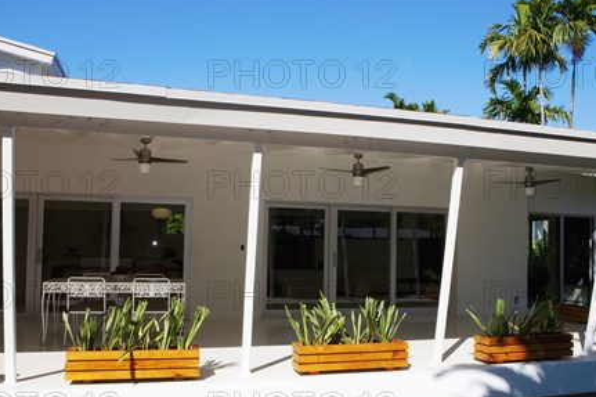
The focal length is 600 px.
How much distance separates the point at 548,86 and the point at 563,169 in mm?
13523

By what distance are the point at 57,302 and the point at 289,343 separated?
12.1 ft

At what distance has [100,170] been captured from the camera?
9.34 metres

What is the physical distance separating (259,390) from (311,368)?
1.94 ft

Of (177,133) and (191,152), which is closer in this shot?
(177,133)

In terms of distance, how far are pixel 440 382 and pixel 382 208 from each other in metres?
4.97

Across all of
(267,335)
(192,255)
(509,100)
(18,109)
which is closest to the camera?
(18,109)

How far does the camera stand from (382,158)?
306 inches

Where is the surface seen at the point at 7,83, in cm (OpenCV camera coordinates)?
(-225, -89, 489)

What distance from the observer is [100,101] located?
511 cm

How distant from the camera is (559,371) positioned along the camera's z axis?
6338mm

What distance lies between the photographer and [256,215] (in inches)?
220

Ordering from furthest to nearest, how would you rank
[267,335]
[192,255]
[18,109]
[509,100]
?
[509,100] > [192,255] > [267,335] > [18,109]

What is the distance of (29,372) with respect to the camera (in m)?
5.75

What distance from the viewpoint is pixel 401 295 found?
1066cm

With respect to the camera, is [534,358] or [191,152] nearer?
[534,358]

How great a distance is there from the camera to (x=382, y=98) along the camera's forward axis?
76.2 ft

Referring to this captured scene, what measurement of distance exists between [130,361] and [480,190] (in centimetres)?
757

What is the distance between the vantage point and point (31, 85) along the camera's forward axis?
4906 millimetres

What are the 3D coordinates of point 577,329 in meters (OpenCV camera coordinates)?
(4.45, 2.09, 9.18)

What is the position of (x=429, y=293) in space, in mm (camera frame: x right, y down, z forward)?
(2427, 1762, 10856)

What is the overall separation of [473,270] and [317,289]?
3.03m
